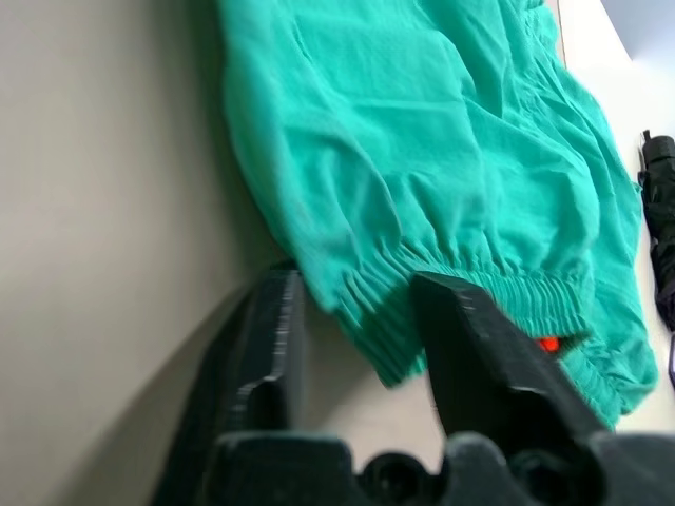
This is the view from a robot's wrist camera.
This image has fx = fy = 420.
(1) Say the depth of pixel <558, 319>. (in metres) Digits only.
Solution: 0.14
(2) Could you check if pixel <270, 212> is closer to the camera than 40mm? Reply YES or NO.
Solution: NO
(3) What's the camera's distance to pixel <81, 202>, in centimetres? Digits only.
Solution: 8
